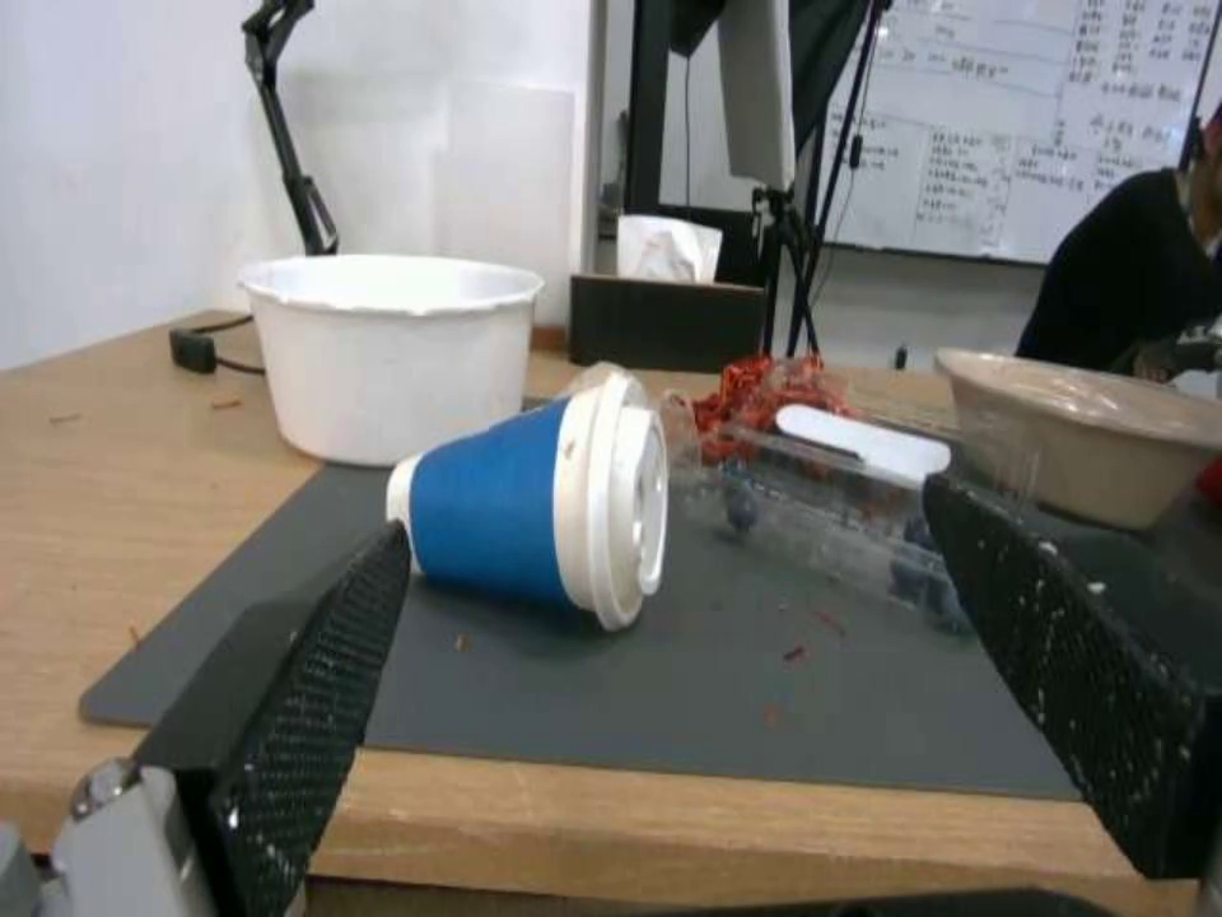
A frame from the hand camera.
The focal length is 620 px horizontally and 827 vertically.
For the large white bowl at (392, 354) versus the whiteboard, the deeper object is the whiteboard.
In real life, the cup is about 11.9 cm long.
